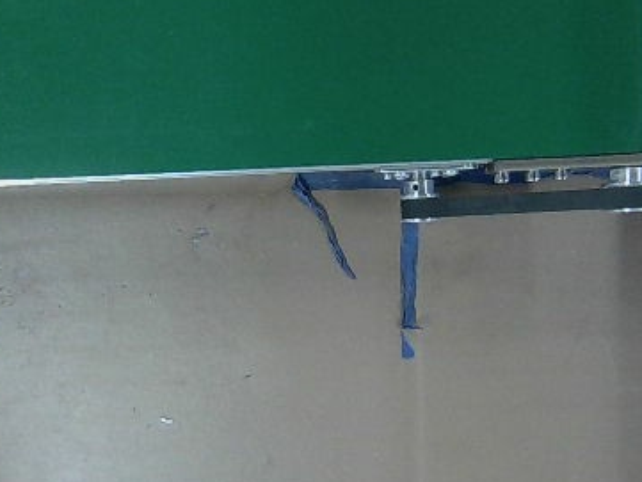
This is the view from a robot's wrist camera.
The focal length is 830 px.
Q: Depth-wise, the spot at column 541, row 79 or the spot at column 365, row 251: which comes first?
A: The spot at column 541, row 79.
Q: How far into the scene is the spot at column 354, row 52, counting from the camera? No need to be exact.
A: 396mm.
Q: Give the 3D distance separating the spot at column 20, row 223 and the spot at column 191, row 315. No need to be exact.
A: 108mm.
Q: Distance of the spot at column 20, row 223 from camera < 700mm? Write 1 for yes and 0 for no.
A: 1
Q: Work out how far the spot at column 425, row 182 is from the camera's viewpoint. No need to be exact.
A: 415mm.
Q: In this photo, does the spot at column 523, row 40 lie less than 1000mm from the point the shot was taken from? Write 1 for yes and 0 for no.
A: 1
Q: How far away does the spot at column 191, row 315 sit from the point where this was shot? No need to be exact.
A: 470mm.
